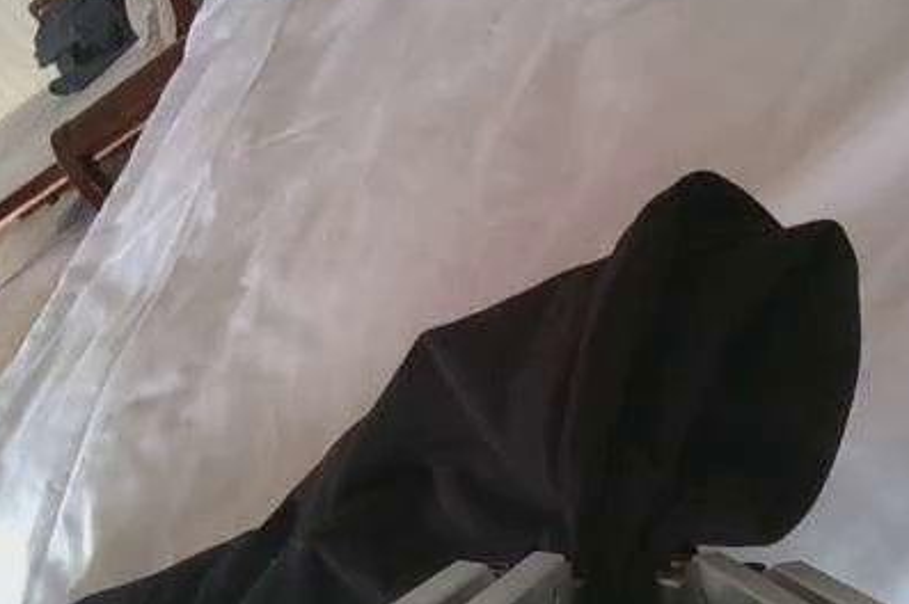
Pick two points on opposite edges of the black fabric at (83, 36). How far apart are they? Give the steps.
Real size: about 29.0 cm
Edge pixels: (52, 2), (108, 62)
Size in the image = sqrt((108 - 52)^2 + (62 - 2)^2) = 82 px
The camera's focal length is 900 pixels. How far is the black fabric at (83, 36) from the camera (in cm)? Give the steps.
Distance = focal length * real size / size in the image = 900 * 29.0 / 82 = 318.3 cm
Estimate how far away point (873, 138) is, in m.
0.388
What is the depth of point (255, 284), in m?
0.630
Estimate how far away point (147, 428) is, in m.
0.581
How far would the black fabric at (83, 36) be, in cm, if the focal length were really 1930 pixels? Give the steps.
Distance = focal length * real size / size in the image = 1930 * 29.0 / 82 = 682.6 cm
